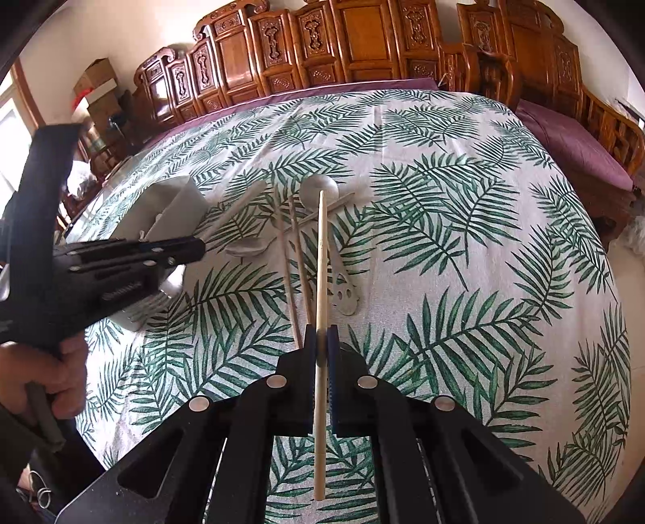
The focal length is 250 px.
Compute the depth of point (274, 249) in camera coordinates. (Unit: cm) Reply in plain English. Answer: Close to 24.0cm.
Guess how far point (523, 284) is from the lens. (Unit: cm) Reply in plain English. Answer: I'd say 16.0cm.
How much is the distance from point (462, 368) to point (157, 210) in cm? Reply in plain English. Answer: I'd say 44.1cm.
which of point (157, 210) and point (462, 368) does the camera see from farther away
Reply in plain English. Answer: I'd go with point (157, 210).
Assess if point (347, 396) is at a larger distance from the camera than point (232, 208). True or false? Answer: False
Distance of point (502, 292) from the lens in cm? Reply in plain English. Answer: 16.3cm.
